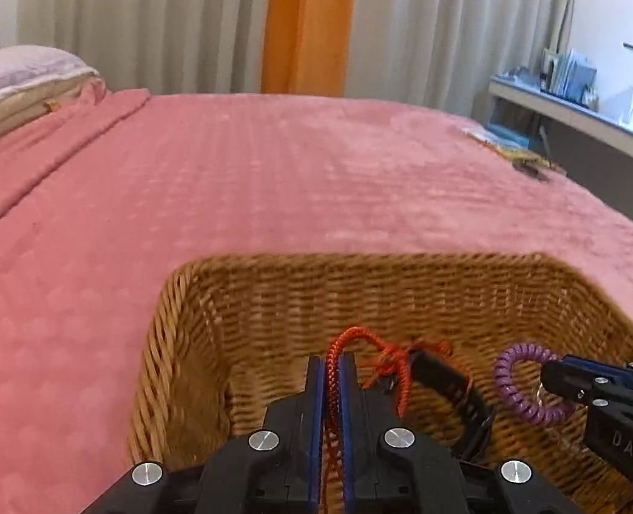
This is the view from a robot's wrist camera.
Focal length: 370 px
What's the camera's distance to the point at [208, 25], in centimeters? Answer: 148.2 centimeters
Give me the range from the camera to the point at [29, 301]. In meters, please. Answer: 0.235 meters
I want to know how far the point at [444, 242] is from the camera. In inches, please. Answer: 14.7 inches
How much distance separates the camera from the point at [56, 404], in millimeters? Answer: 168 millimeters
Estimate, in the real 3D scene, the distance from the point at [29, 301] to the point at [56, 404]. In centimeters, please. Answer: 11.5 centimeters
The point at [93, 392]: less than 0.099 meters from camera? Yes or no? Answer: no
